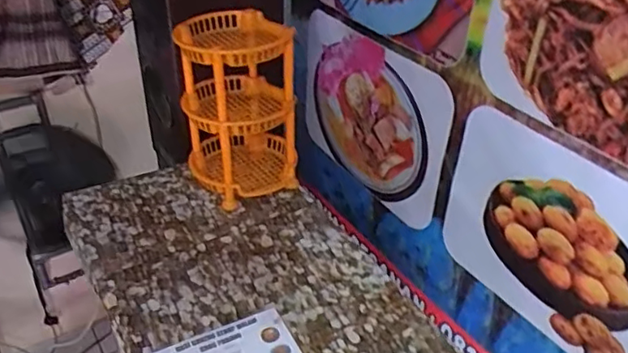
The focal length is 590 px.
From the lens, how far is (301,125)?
1854 mm

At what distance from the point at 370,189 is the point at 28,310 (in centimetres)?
110.0

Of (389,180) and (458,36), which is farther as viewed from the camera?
(389,180)

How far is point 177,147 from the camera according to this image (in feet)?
5.06

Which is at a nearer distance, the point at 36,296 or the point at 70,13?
the point at 70,13

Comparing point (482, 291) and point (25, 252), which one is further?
point (25, 252)

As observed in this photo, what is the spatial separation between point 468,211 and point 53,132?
1.04 meters

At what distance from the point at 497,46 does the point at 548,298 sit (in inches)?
20.38

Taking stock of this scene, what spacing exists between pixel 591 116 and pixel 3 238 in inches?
56.77

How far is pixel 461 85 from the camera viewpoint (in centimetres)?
124.5

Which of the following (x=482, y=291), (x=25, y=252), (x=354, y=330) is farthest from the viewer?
(x=25, y=252)

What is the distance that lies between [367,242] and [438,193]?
347 millimetres

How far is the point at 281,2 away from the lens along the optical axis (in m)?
1.55

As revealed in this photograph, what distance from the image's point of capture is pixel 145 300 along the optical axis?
989 mm

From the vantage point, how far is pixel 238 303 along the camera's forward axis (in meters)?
1.00

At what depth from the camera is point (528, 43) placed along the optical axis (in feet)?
3.52

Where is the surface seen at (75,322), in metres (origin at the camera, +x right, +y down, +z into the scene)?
(-0.754, 0.463, 1.806)

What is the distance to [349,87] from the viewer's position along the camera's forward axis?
1566mm

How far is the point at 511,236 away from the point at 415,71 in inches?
16.29

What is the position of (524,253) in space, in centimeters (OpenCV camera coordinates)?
(42.7, 15.8, 122.1)

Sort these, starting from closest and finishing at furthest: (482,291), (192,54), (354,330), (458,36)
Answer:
(354,330), (192,54), (458,36), (482,291)

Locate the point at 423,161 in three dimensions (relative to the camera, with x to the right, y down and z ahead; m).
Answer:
(0.261, -0.036, 1.416)

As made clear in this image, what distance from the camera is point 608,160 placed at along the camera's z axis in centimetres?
100.7
